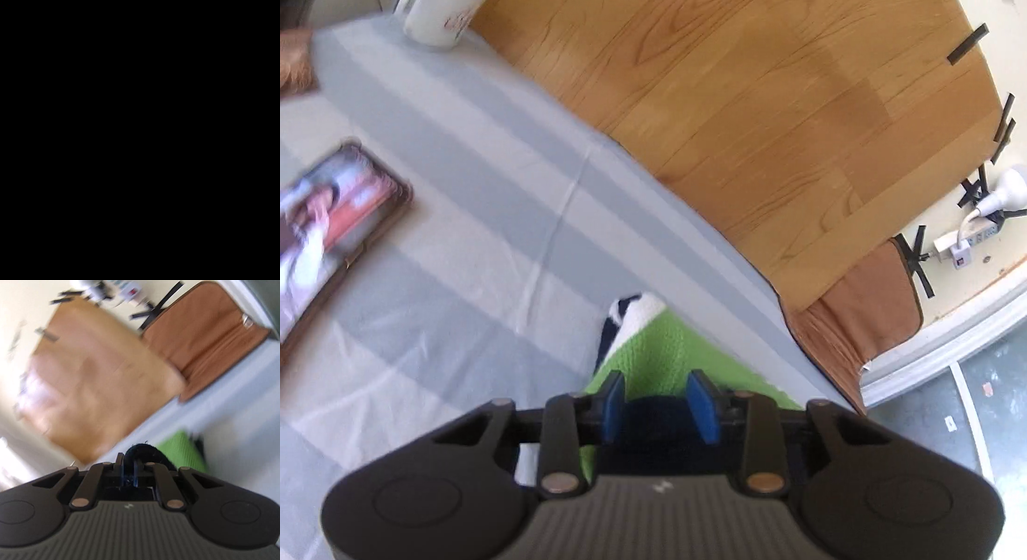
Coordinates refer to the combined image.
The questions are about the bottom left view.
**Please tell me whether the spot at x=5, y=422 or the spot at x=135, y=313 is farther from the camera.**
spot at x=5, y=422

**Need the closer of the brown cushion at x=202, y=344 and the spot at x=225, y=360 to the camera.**
spot at x=225, y=360

**Could you work out the distance between the brown cushion at x=202, y=344 and the spot at x=5, y=422? Give it in centimetres. Number only.**
115.2

**Figure out whether the spot at x=199, y=332 or the spot at x=60, y=344 is nearer the camera.**
spot at x=199, y=332

